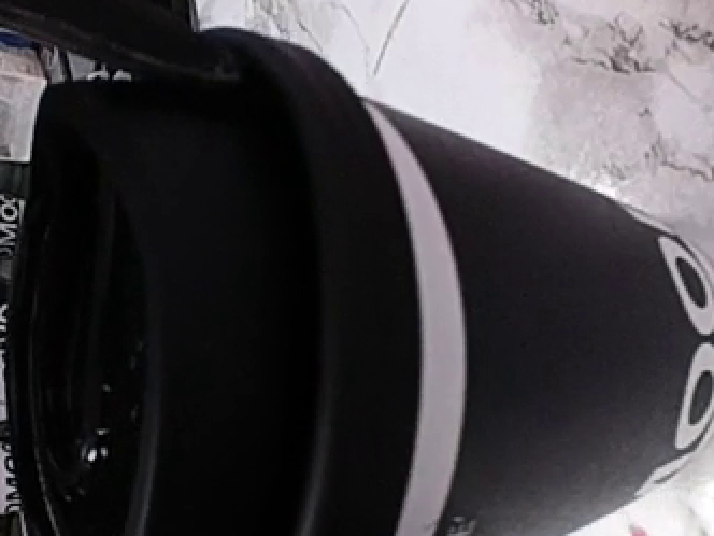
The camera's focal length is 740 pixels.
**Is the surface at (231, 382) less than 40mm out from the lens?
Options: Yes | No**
No

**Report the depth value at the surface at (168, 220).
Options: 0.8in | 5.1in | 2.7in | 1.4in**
2.7in

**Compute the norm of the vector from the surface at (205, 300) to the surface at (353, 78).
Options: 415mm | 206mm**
206mm

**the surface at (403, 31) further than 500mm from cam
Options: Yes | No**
No

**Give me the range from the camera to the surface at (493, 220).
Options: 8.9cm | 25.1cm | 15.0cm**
8.9cm

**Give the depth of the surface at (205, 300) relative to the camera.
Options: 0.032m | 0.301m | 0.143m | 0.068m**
0.068m

